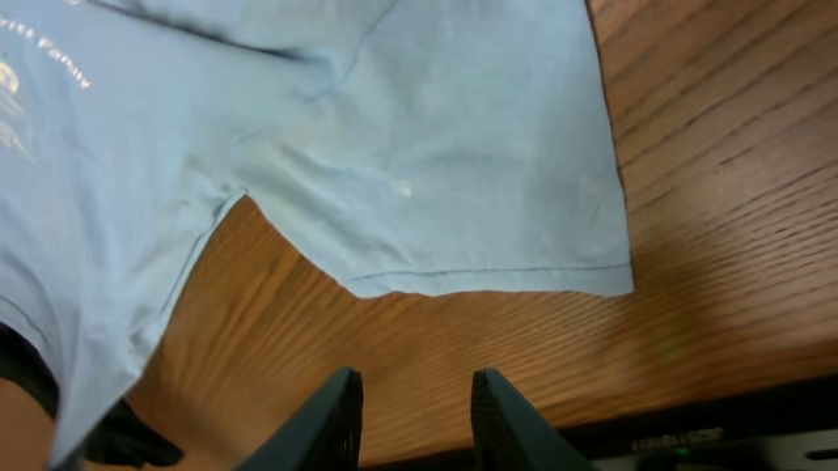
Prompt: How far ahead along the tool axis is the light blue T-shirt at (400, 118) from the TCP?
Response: 13.0 centimeters

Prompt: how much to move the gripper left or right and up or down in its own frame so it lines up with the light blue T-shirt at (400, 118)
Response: 0.8 centimeters left; 3.8 centimeters up

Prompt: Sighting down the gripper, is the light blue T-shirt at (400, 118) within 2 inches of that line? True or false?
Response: true

